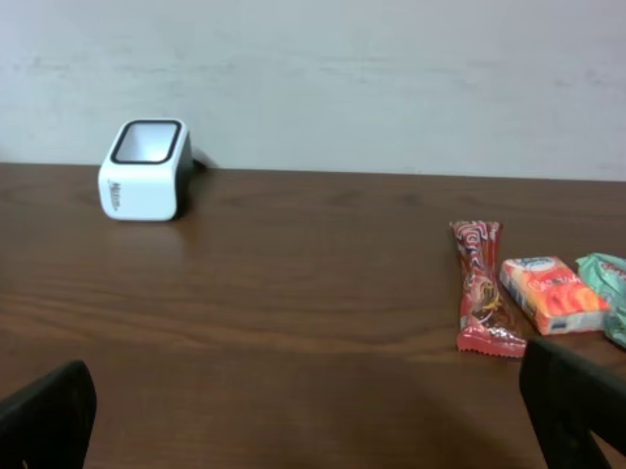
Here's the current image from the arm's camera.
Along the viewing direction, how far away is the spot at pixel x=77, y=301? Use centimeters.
About 36.1 centimeters.
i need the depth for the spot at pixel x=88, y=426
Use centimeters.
About 9.2 centimeters.
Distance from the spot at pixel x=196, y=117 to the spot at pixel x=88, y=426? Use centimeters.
About 54.3 centimeters.
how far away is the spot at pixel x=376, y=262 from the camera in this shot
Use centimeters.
About 42.5 centimeters.
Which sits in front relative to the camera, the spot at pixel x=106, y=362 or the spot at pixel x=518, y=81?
The spot at pixel x=106, y=362.
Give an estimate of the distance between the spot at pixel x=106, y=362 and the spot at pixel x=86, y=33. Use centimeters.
About 44.6 centimeters.
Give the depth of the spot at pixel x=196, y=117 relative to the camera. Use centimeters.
About 58.2 centimeters.
